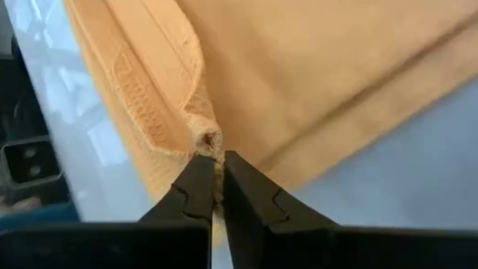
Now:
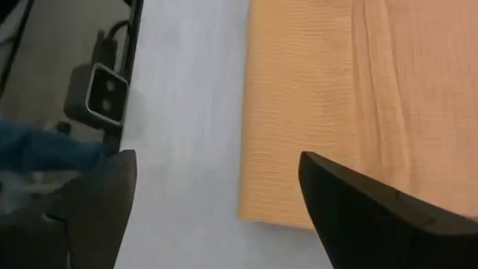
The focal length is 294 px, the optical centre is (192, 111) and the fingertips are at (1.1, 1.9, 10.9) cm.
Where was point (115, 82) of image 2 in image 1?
[35, 146]
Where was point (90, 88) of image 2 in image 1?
[7, 166]
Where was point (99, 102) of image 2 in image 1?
[26, 173]
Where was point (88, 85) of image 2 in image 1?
[4, 167]
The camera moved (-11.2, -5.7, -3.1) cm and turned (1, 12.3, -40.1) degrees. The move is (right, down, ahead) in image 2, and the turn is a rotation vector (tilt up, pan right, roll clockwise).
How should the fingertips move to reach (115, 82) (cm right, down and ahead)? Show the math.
Match in image 1: (35, 146)
Lens distortion: small
Without the rotation = (35, 146) rotated by (-1, -12.3, 40.1) degrees = (-37, 7)
Shift in x = -37 - 115 = -152 px
Pixels from centre = -37 - 192 = -229 px
Depth = (focal length * move right - pixels from centre * move ahead) / shift = (294 * (-11.2) - (-229) * (-3.1)) / (-152) = (-3292.8 - 709.9) / (-152) = -4002.7 / (-152) = 26.3 cm
Right of the camera = (x - centre x) * depth / focal length = (115 - 192) * 26.3 / 294 = -6.9 cm
Down from the camera = (y - centre y) * depth / focal length = (82 - 111) * 26.3 / 294 = -2.6 cm
From the fingertips = (right, down, depth) - fingertips = (-6.9, -2.6, 26.3) - (1.1, 1.9, 10.9) = (-8.0, -4.5, 15.4) cm
Between the fingers? no
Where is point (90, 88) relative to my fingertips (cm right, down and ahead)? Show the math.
Match in image 1: (7, 166)
Lens distortion: small
Without the rotation = (7, 166) rotated by (-1, -12.3, 40.1) degrees = (-84, 1)
Shift in x = -84 - 90 = -174 px
Pixels from centre = -84 - 192 = -276 px
Depth = (focal length * move right - pixels from centre * move ahead) / shift = (294 * (-11.2) - (-276) * (-3.1)) / (-174) = (-3292.8 - 855.6) / (-174) = -4148.4 / (-174) = 23.8 cm
Right of the camera = (x - centre x) * depth / focal length = (90 - 192) * 23.8 / 294 = -8.3 cm
Down from the camera = (y - centre y) * depth / focal length = (88 - 111) * 23.8 / 294 = -1.9 cm
From the fingertips = (right, down, depth) - fingertips = (-8.3, -1.9, 23.8) - (1.1, 1.9, 10.9) = (-9.4, -3.8, 12.9) cm
Between the fingers? no
